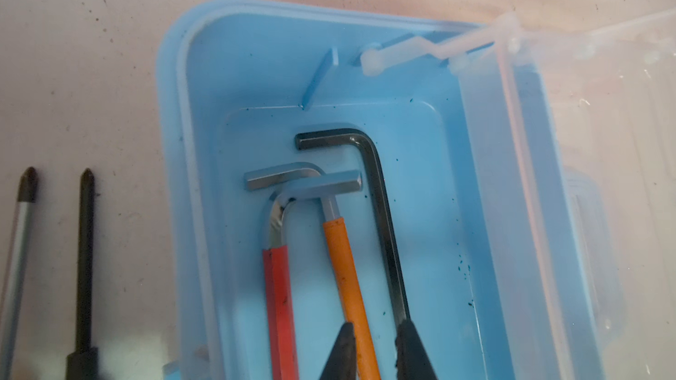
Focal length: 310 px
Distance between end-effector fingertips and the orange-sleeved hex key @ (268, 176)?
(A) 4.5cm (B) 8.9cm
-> (B)
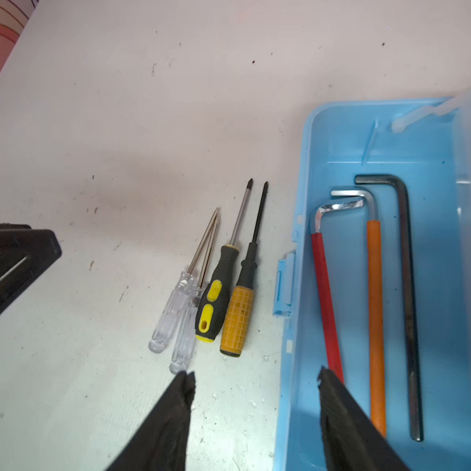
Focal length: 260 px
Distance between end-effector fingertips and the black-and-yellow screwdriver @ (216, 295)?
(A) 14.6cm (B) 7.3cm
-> (A)
